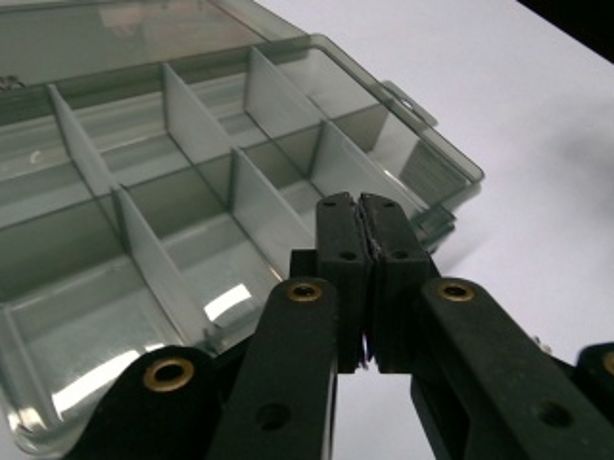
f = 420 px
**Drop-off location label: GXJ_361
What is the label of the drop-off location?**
The drop-off location label is GXJ_361.

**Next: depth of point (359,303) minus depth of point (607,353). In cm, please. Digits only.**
2.2

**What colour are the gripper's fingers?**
The gripper's fingers are black.

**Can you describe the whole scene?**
A see-through plastic organizer with several compartments sits on a pale, plain surface. A dark robotic gripper reaches in from the bottom of the view with its fingers close together. The top right corner of the view is dark.

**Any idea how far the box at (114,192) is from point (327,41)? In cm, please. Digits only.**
15.8

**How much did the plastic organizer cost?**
The photo can't tell me that.

